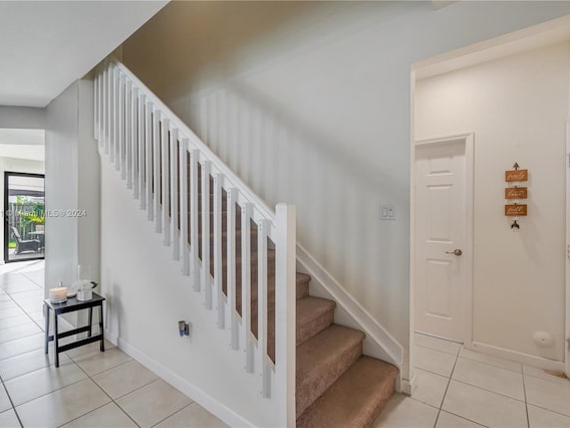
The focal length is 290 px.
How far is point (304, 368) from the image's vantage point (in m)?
1.79

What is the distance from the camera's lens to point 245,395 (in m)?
1.71

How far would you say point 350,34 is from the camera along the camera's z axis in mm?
2432

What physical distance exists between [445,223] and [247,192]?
96.9 inches

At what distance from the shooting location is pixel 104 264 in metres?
2.91

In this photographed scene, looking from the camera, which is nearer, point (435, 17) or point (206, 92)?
point (435, 17)

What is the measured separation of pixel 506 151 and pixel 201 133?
10.7 feet

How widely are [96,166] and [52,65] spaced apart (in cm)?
93

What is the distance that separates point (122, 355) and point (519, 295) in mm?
3610

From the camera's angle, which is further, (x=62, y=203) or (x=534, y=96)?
(x=62, y=203)

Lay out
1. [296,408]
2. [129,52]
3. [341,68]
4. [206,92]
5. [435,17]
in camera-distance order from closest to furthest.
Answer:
[296,408], [435,17], [341,68], [206,92], [129,52]

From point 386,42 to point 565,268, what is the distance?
93.6 inches

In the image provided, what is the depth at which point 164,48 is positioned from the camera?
13.7ft

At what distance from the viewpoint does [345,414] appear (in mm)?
1704

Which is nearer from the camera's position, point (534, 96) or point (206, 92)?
point (534, 96)

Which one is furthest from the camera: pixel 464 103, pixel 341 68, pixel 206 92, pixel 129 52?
pixel 129 52

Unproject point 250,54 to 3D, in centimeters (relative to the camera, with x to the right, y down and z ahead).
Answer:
(-38, -171, 316)

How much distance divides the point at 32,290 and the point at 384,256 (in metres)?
5.32

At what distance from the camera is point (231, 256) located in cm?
172

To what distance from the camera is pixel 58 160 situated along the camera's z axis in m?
3.23

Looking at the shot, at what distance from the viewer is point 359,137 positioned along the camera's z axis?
7.82ft

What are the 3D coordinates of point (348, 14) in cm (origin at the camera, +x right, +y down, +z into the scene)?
(52, -164, 244)

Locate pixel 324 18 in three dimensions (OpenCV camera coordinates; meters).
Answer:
(0.34, -1.71, 2.58)
